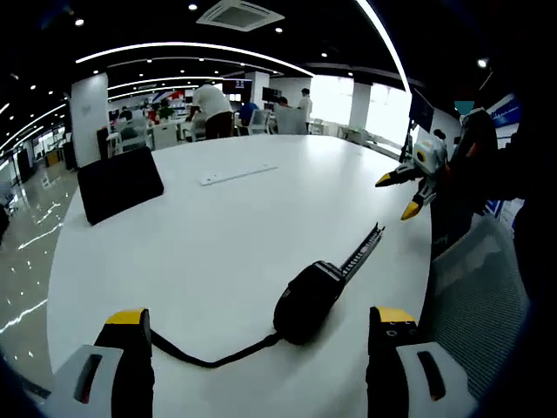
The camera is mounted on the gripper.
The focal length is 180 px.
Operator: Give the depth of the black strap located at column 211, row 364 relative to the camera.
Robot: I'd say 15.4 cm.
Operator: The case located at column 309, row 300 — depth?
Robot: 16.5 cm or so.
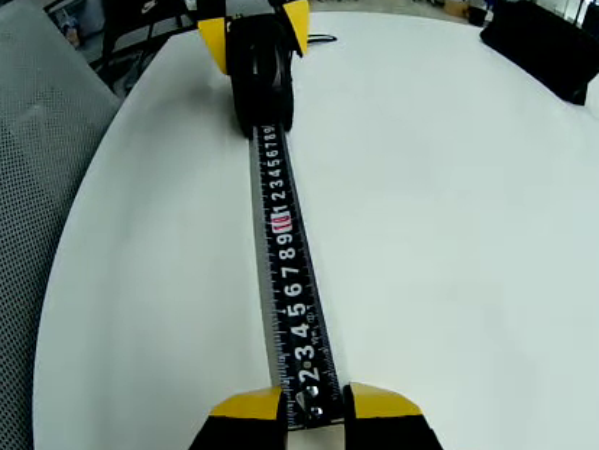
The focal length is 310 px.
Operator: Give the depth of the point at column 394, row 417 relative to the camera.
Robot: I'd say 7.7 cm.
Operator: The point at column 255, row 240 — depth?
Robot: 17.1 cm or so.
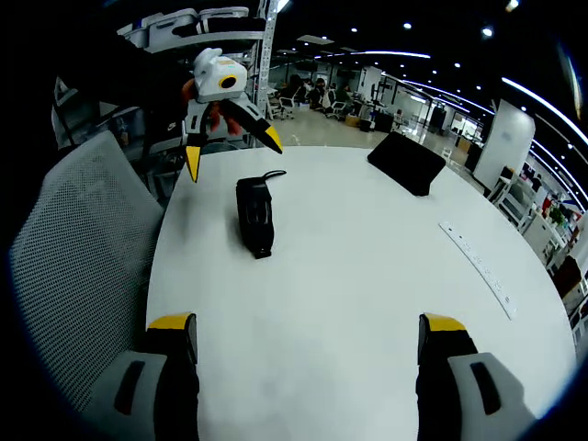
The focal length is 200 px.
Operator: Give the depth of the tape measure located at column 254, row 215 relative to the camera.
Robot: I'd say 24.5 cm.
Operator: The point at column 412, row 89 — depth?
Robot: 418.6 cm or so.
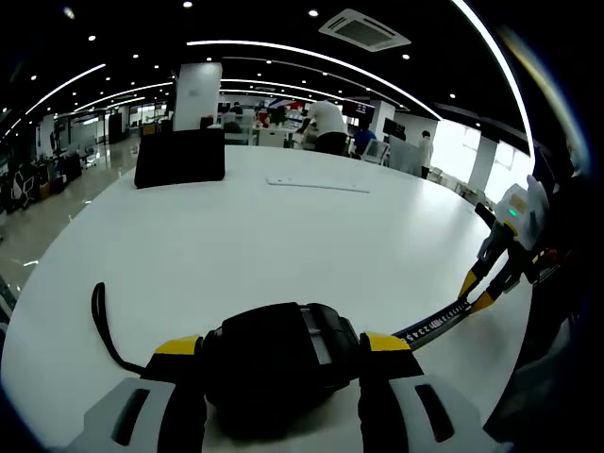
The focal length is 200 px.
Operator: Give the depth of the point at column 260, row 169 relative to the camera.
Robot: I'd say 55.3 cm.
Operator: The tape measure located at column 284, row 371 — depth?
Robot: 6.6 cm or so.
